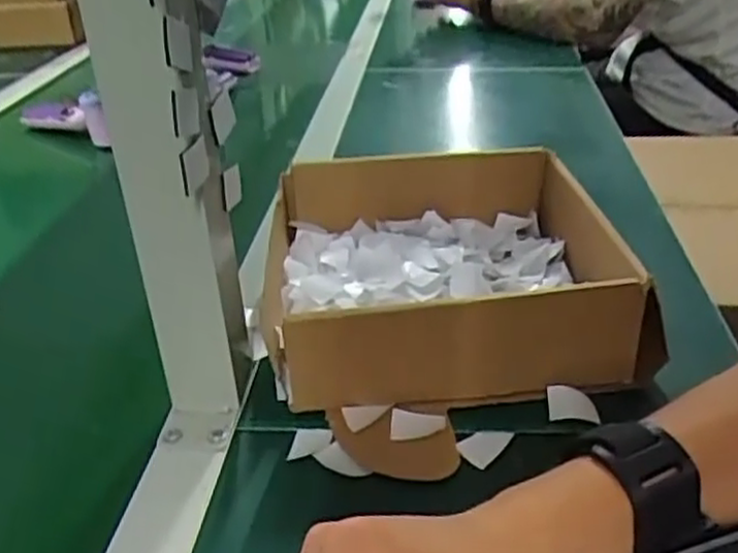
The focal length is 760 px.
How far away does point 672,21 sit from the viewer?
120.9 centimetres

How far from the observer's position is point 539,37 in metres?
1.086

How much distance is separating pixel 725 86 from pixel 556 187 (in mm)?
835

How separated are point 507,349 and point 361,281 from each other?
11.4 centimetres

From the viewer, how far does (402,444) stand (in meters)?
0.407

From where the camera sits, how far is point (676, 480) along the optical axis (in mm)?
311

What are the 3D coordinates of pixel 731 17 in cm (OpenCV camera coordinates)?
(56.3, -40.4, 117.3)

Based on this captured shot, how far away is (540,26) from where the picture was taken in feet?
3.608

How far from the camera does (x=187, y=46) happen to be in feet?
1.140

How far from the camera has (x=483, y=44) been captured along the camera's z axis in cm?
109.1

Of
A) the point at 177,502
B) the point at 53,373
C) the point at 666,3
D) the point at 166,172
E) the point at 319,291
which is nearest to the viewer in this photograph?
the point at 166,172

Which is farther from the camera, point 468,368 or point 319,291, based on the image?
point 319,291

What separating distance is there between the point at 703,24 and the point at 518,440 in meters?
1.017

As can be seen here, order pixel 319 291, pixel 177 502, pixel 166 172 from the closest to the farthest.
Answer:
pixel 166 172 < pixel 177 502 < pixel 319 291

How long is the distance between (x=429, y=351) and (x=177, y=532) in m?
0.160

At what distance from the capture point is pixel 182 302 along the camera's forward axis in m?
0.408

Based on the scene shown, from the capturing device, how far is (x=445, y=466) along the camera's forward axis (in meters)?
0.393

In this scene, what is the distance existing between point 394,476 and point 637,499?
0.129 m

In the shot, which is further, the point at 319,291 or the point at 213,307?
the point at 319,291

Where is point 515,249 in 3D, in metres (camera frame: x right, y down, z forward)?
(0.110, -0.020, 0.565)

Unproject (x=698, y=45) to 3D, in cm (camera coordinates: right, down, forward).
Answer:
(52.8, -37.0, 121.1)

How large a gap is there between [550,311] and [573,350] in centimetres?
3.4

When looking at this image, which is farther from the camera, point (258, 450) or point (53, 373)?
point (53, 373)
